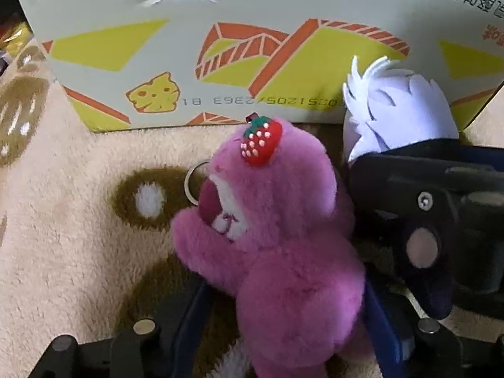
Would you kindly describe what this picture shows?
A black gripper is positioned around a pink plush toy with a strawberry decoration, lying on a beige and brown fuzzy blanket beside a printed box and a pale purple object.
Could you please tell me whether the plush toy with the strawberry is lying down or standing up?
Lying down
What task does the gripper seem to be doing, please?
The gripper seems to be reaching around a soft toy to pick it up.
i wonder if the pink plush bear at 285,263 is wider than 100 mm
No.
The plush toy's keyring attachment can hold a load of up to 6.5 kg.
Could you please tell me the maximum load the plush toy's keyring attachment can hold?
6.5 kg
